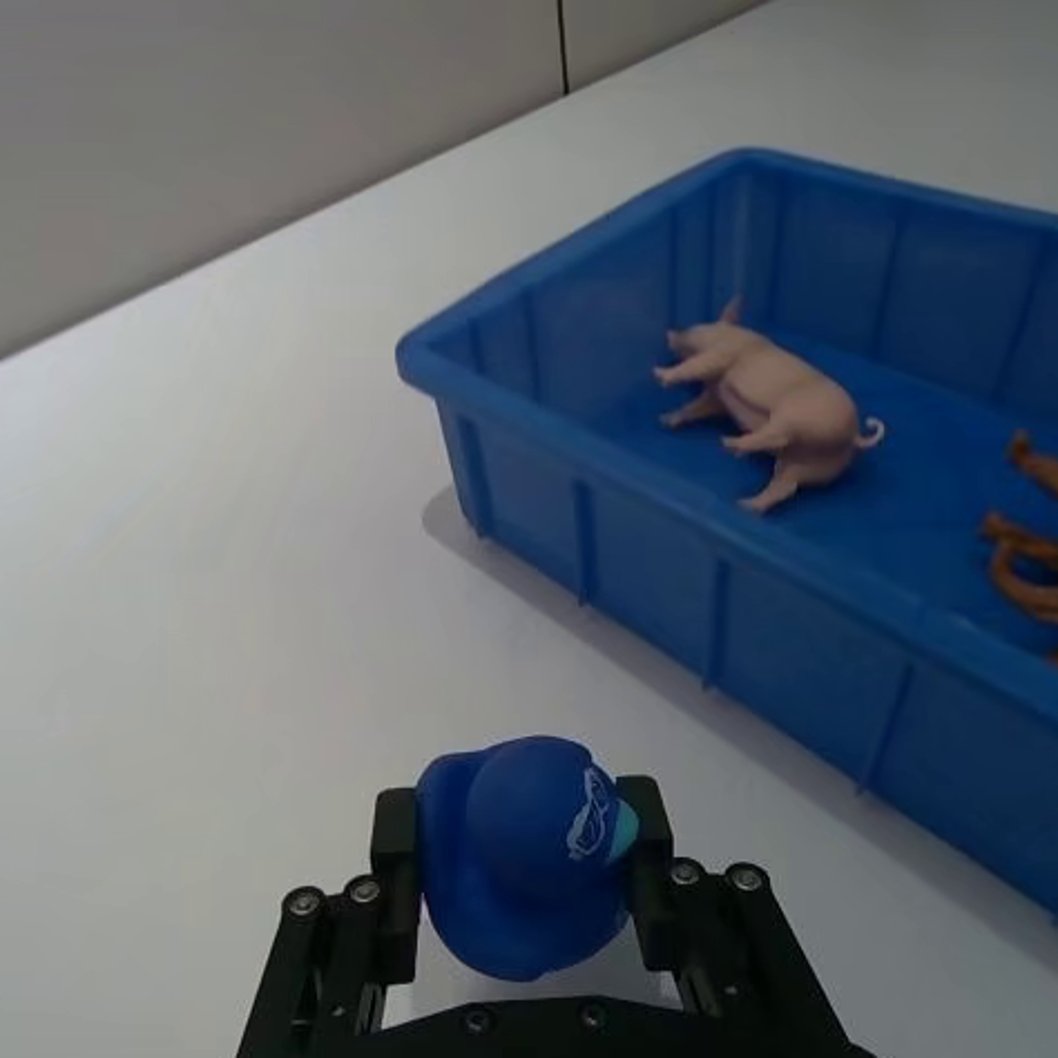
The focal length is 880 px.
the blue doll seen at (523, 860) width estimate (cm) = 4
